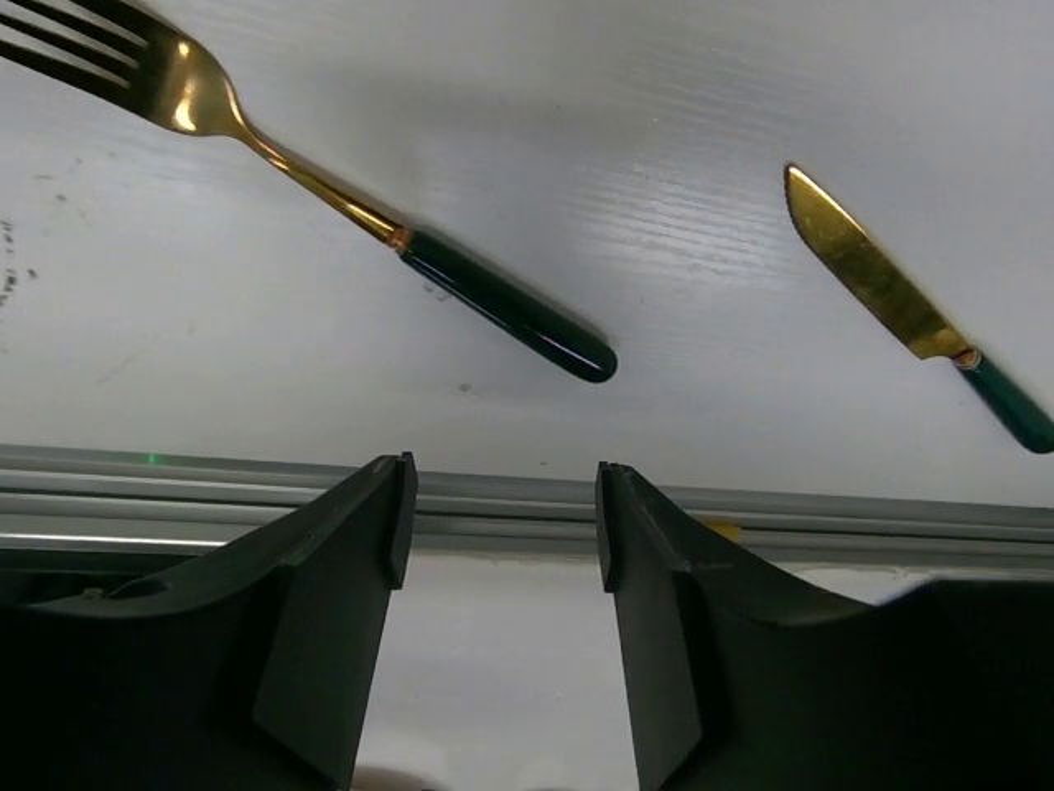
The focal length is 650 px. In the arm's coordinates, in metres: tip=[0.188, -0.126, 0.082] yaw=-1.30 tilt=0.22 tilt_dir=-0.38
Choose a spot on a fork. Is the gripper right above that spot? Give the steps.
Fork: at (330, 190)
Spot straight below the gripper: (479, 317)
Gap right in the picture ≈ -0.038 m
Gap up in the picture ≈ 0.040 m
Picture right, in the arm's axes = (cos(yaw), sin(yaw)) = (cos(-1.30), sin(-1.30)) = (0.267, -0.964)
Picture up, in the arm's axes = (-sin(yaw), cos(yaw)) = (0.964, 0.267)
Move = gap right * picture right + gap up * picture up = -0.038 * (0.267, -0.964) + 0.040 * (0.964, 0.267) = (0.028, 0.047) m
New position = tip + move = (0.188, -0.126) + (0.028, 0.047) = (0.216, -0.079) m
Length of the move = sqrt(0.028^2 + 0.047^2) = 0.055 m
Lined up (within 0.02 m)? 0.055 >= 0.02, so no
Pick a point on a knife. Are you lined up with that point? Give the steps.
Knife: at (906, 305)
Spot straight below the gripper: (479, 317)
Gap right in the picture ≈ 0.148 m
Gap up in the picture ≈ -0.009 m
Picture right, in the arm's axes = (cos(yaw), sin(yaw)) = (cos(-1.30), sin(-1.30)) = (0.267, -0.964)
Picture up, in the arm's axes = (-sin(yaw), cos(yaw)) = (0.964, 0.267)
Move = gap right * picture right + gap up * picture up = 0.148 * (0.267, -0.964) + (-0.009) * (0.964, 0.267) = (0.031, -0.145) m
New position = tip + move = (0.188, -0.126) + (0.031, -0.145) = (0.219, -0.271) m
Length of the move = sqrt(0.031^2 + (-0.145)^2) = 0.148 m
Lined up (within 0.02 m)? 0.148 >= 0.02, so no
